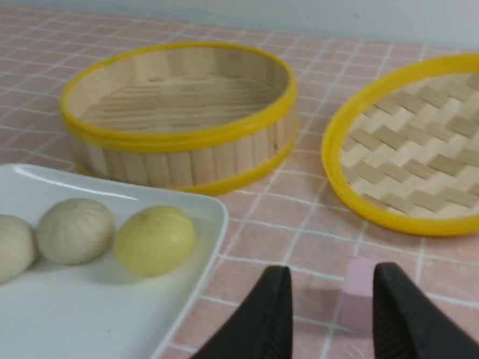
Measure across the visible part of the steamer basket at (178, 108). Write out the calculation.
True span ≈ 20.9 cm
Opposite edges: (63, 118), (296, 118)
Apparent span = 296 − 63 = 233 px
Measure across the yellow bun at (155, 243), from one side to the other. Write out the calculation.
True span ≈ 4.7 cm
Opposite edges: (139, 211), (169, 270)
Apparent span = √((169 − 139)² + (270 − 211)²) = 66 px
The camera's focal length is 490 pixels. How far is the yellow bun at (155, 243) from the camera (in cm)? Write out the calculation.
Distance = focal length × true span ÷ apparent span = 490 × 4.7 ÷ 66 = 34.9 cm
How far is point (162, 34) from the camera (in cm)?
79.1
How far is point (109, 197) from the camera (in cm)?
41.5
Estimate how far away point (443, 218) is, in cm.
38.1
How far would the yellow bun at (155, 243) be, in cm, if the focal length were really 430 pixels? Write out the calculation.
Distance = focal length × true span ÷ apparent span = 430 × 4.7 ÷ 66 = 30.6 cm
